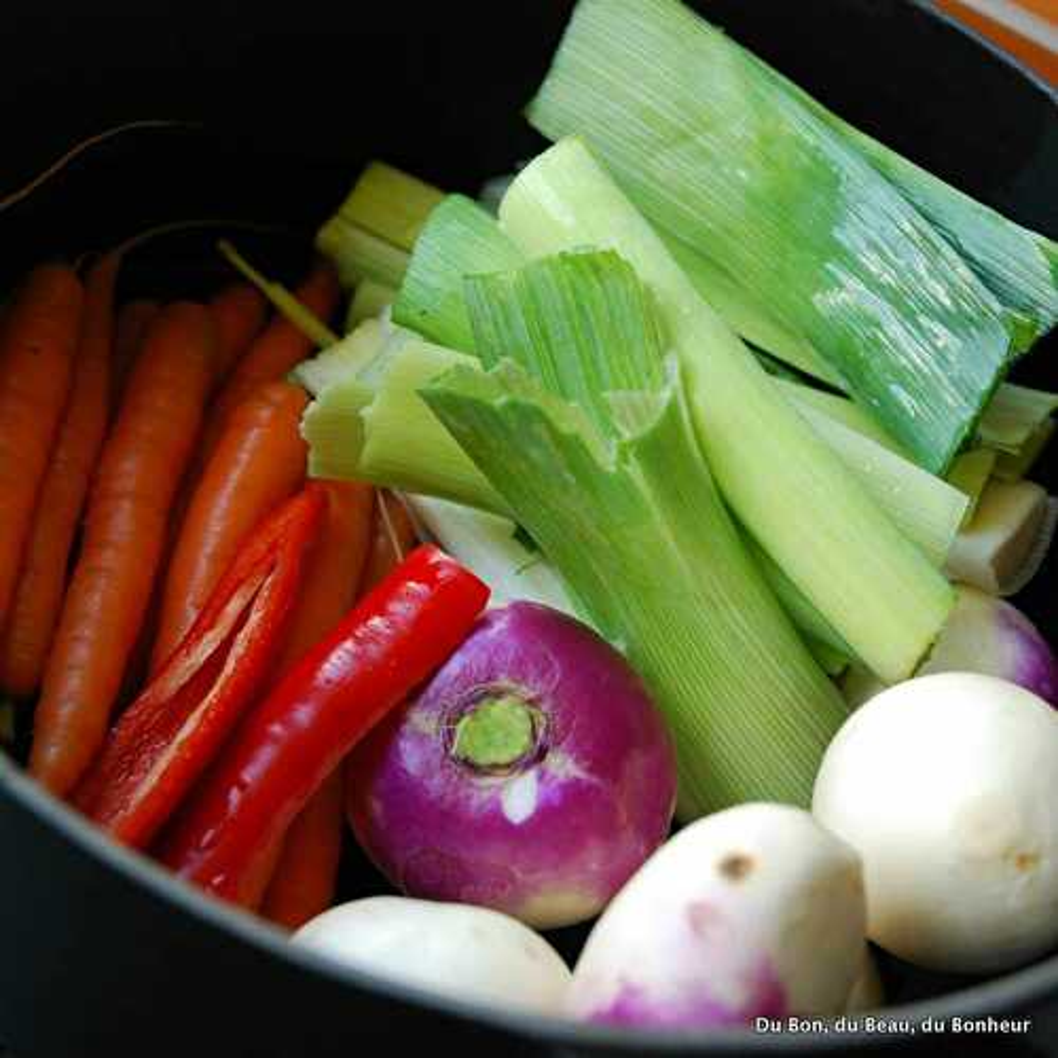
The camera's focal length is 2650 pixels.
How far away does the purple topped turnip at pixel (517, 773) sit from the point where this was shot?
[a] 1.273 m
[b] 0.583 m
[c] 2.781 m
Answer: [b]
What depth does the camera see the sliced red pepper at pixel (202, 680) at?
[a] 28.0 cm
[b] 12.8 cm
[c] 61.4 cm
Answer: [c]
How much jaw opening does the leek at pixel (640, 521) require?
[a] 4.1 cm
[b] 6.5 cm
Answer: [a]
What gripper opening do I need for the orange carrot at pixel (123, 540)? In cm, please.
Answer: 2.0 cm
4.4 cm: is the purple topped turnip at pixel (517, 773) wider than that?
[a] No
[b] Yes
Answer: [b]
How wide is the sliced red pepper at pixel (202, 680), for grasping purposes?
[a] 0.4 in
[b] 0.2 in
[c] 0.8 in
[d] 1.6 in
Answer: [c]
